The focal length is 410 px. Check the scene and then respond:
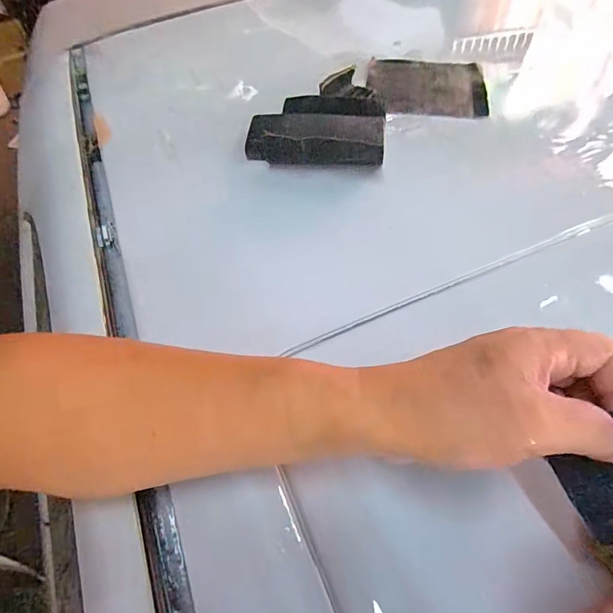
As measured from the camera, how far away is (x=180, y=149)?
1.458 ft

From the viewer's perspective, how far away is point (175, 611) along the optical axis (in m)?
0.244

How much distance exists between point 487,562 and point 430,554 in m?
0.032

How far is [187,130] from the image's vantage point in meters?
0.462

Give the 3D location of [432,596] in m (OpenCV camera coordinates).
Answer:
(0.072, 0.166, 0.233)

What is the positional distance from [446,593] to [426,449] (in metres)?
0.113

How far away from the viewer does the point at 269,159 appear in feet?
1.331

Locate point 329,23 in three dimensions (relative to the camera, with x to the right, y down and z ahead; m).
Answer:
(0.031, -0.382, 0.550)

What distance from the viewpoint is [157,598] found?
0.249 metres

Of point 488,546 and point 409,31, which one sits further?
point 409,31

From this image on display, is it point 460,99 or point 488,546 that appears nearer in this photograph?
point 488,546

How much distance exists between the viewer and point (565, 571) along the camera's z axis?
228 millimetres

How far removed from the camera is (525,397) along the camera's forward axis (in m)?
0.182

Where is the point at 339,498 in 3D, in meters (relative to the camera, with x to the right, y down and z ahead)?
(0.022, 0.124, 0.264)

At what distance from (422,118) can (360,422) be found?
1.226 feet

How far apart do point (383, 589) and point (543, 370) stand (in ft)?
0.513

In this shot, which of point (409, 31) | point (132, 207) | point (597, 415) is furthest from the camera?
point (409, 31)

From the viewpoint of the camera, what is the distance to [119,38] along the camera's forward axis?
652 mm

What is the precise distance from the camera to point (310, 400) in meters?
0.203

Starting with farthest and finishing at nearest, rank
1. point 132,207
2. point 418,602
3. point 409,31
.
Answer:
point 409,31
point 132,207
point 418,602

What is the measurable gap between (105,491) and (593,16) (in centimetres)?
82.2

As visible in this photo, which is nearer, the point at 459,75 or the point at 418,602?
the point at 418,602

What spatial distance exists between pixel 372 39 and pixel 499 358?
0.518 m
